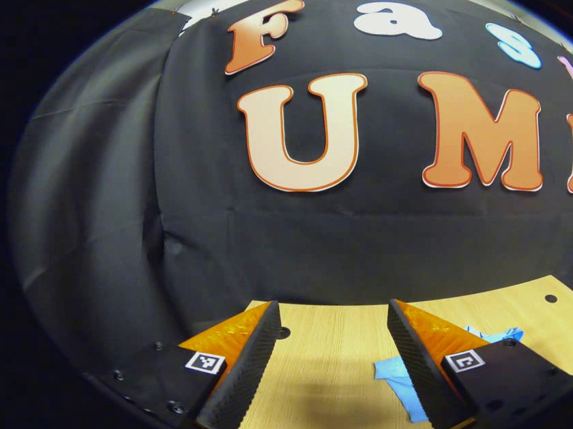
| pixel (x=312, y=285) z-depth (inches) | 23.4 |
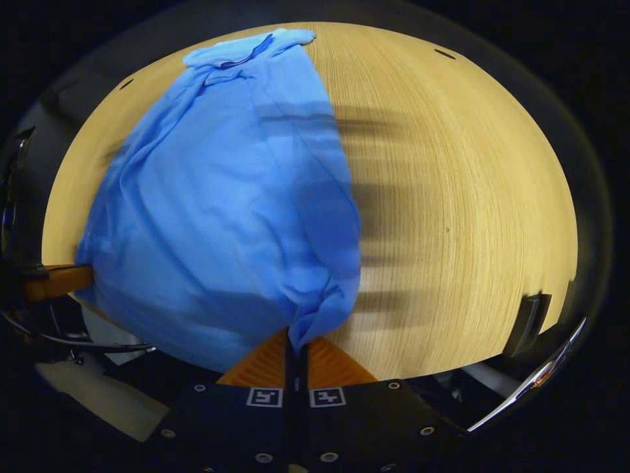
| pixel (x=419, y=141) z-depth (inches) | 5.9 |
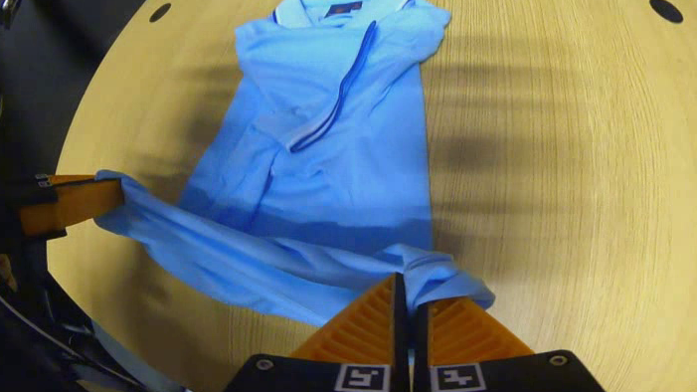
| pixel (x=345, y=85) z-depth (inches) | 10.6 |
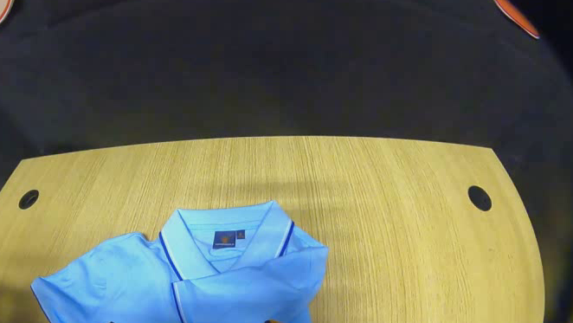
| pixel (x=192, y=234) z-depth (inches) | 13.3 |
